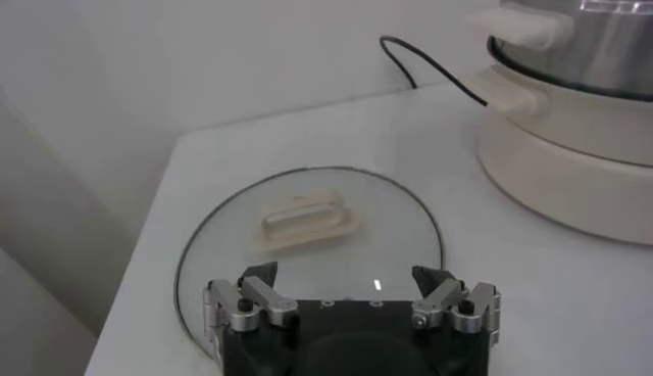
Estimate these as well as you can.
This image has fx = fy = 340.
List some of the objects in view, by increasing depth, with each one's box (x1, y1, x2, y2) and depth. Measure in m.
white electric cooking pot: [464, 1, 653, 244]; 0.296 m
glass lid: [174, 167, 444, 354]; 0.331 m
black power cord: [380, 36, 487, 106]; 0.528 m

